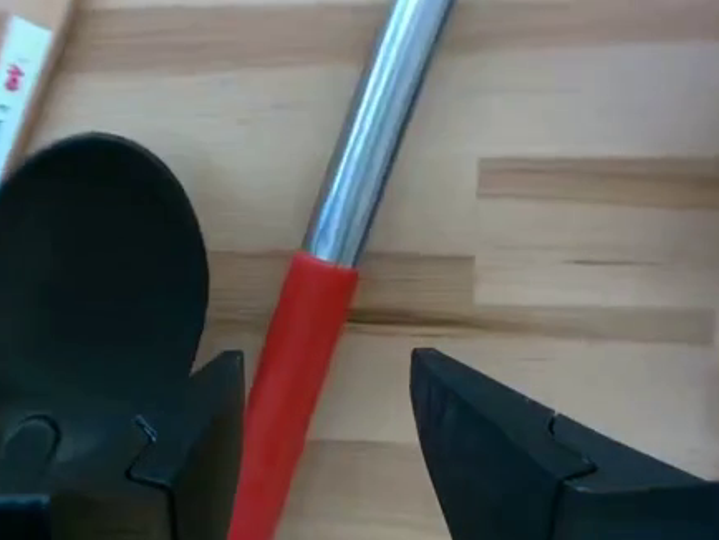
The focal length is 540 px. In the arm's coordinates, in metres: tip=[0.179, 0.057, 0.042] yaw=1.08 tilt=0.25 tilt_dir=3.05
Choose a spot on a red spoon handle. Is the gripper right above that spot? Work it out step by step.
Red spoon handle: at (299, 363)
Going straight down, the gripper lands at: (342, 332)
Offset right in the picture: about -0.011 m
Offset up in the picture: about -0.008 m
Picture right, in the arm's axes = (cos(yaw), sin(yaw)) = (cos(1.08), sin(1.08)) = (0.471, 0.882)
Picture up, in the arm's axes = (-sin(yaw), cos(yaw)) = (-0.882, 0.471)
Move = offset right * picture right + offset up * picture up = -0.011 * (0.471, 0.882) + (-0.008) * (-0.882, 0.471) = (0.002, -0.013) m
New position = tip + move = (0.179, 0.057) + (0.002, -0.013) = (0.181, 0.044) m
Distance to move = sqrt(0.002^2 + (-0.013)^2) = 0.013 m
Lined up (within 0.02 m)? 0.013 < 0.02, so yes
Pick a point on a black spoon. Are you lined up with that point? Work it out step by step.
Black spoon: at (83, 239)
Going straight down, the gripper lands at: (342, 332)
Offset right in the picture: about -0.067 m
Offset up in the picture: about 0.025 m
Picture right, in the arm's axes = (cos(yaw), sin(yaw)) = (cos(1.08), sin(1.08)) = (0.471, 0.882)
Picture up, in the arm's axes = (-sin(yaw), cos(yaw)) = (-0.882, 0.471)
Move = offset right * picture right + offset up * picture up = -0.067 * (0.471, 0.882) + 0.025 * (-0.882, 0.471) = (-0.054, -0.047) m
New position = tip + move = (0.179, 0.057) + (-0.054, -0.047) = (0.125, 0.010) m
Distance to move = sqrt((-0.054)^2 + (-0.047)^2) = 0.072 m
Lined up (within 0.02 m)? 0.072 >= 0.02, so no
